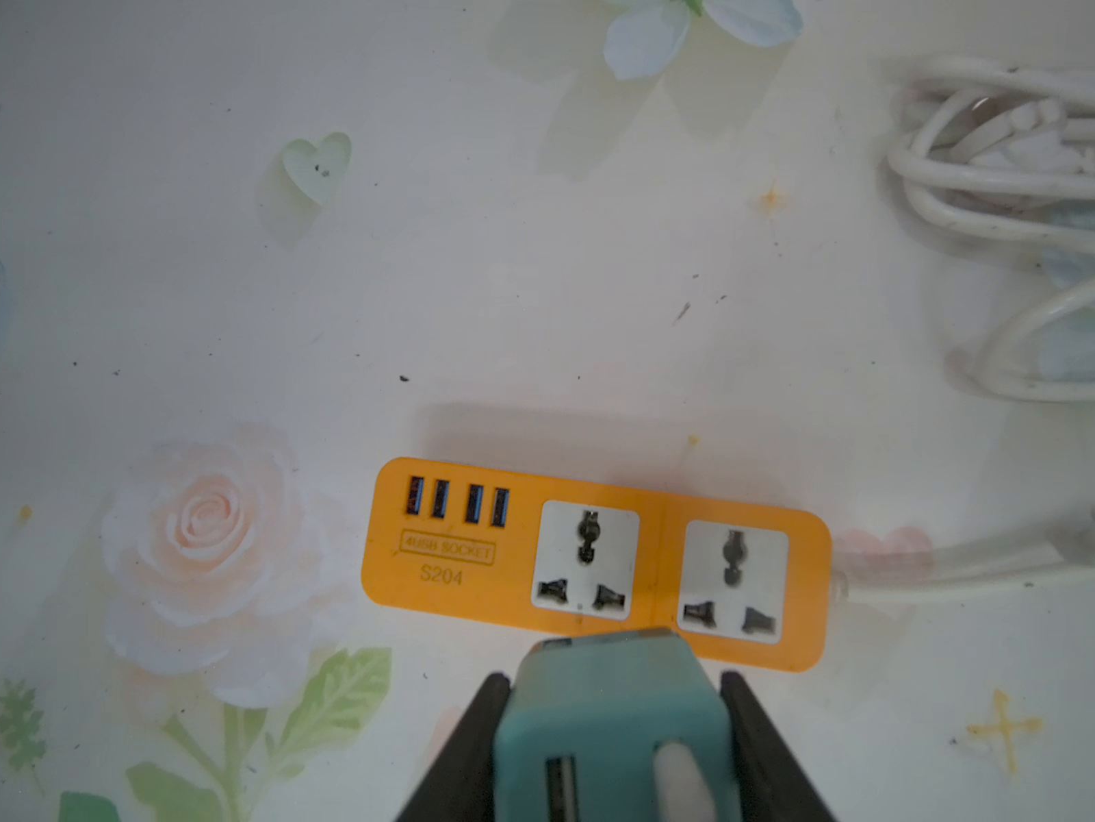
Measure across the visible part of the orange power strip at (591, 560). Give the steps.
Physical size ≈ 15.8 cm
Opposite edges: (369, 527), (828, 596)
Size in pixels = √((828 - 369)² + (596 - 527)²) = 464 px
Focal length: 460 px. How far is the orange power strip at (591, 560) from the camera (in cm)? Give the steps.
Distance = focal length × physical size / size in pixels = 460 × 15.8 / 464 = 15.7 cm
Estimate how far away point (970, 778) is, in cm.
16.9
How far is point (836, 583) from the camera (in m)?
0.174
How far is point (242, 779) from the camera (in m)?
0.187
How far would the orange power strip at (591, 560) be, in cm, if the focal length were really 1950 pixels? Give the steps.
Distance = focal length × physical size / size in pixels = 1950 × 15.8 / 464 = 66.4 cm
